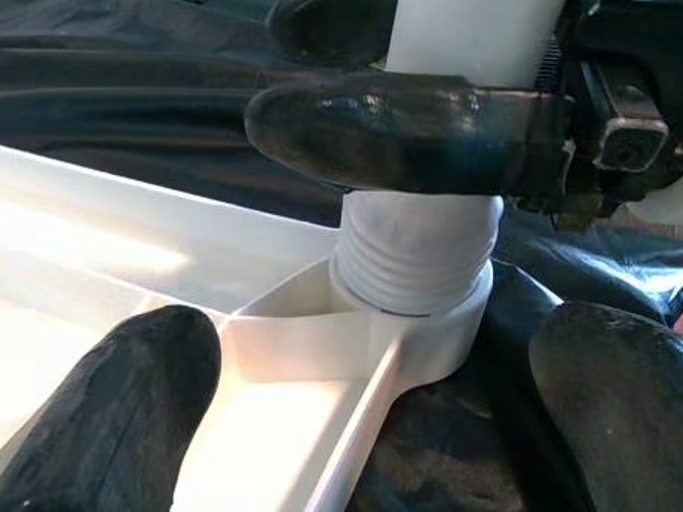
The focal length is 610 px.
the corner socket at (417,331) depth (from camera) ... 8 inches
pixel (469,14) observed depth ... 5 inches
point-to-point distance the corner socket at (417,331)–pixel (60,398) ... 5 inches
